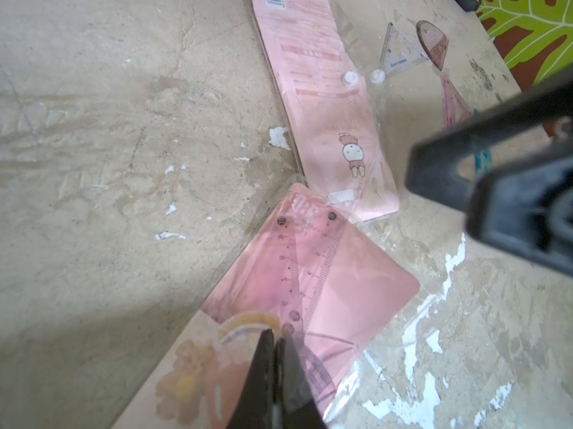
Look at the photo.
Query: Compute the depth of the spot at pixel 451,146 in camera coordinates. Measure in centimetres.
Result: Estimated at 7.6 centimetres.
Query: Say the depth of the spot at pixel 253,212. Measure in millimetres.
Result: 136 millimetres.
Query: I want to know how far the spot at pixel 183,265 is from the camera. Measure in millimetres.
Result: Somewhere near 111 millimetres.
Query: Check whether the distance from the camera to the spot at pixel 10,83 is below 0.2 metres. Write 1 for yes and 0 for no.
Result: 1
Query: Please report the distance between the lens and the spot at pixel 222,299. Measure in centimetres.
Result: Approximately 11.3 centimetres.
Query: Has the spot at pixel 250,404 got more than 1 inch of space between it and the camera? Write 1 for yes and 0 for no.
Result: 1
